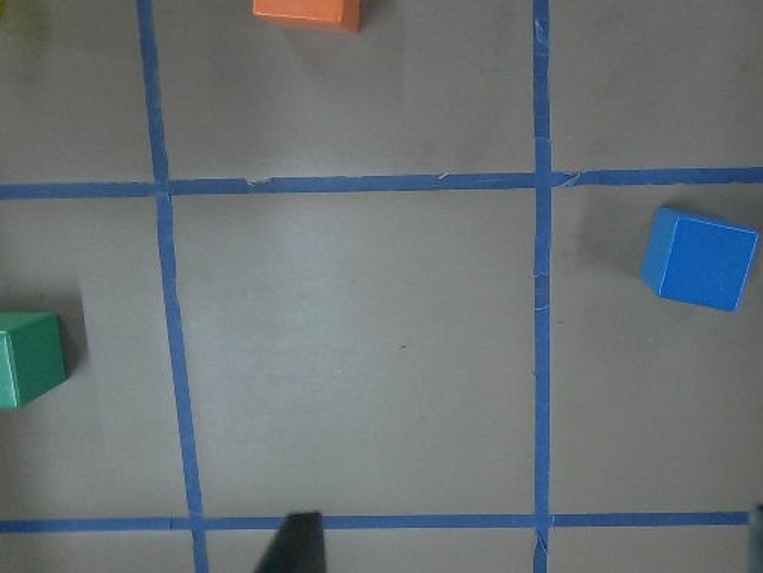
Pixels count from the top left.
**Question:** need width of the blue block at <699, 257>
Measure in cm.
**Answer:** 6.2 cm

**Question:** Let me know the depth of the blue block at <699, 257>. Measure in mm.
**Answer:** 402 mm

